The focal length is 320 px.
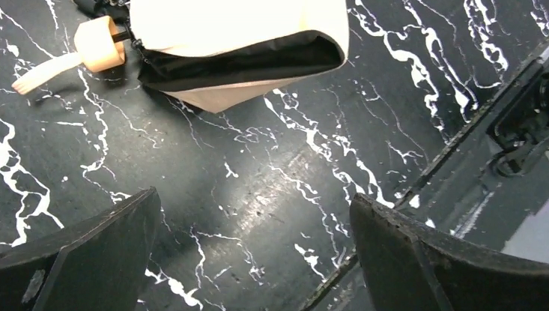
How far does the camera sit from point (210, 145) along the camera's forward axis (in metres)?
0.27

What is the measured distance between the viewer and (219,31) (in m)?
0.15

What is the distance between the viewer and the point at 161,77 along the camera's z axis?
0.22 metres

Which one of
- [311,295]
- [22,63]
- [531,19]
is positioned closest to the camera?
[22,63]

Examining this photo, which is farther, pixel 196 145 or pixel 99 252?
pixel 196 145

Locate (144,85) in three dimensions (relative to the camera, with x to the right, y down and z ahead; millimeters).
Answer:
(-104, -56, 254)

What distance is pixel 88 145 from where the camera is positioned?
237mm

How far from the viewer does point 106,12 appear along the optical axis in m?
0.24

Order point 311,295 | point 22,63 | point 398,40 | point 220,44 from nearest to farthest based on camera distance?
point 220,44, point 22,63, point 311,295, point 398,40

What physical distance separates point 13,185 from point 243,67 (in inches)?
7.59

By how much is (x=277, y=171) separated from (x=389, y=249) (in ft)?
0.60

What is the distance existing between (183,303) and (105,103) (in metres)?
0.17

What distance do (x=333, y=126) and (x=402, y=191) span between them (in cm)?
9.8

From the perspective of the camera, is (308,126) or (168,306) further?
(308,126)

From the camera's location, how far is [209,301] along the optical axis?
0.26m

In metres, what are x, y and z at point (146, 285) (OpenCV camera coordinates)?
(-0.099, 0.100, 0.242)

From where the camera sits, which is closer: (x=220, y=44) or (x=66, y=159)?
(x=220, y=44)

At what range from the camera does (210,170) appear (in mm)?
266

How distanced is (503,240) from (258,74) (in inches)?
14.23

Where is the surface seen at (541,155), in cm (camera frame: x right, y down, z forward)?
(30.9, 0.0, 38.9)

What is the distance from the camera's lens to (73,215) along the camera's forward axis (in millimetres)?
230

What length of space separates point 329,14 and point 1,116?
237mm

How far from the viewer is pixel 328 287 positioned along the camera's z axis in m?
0.29
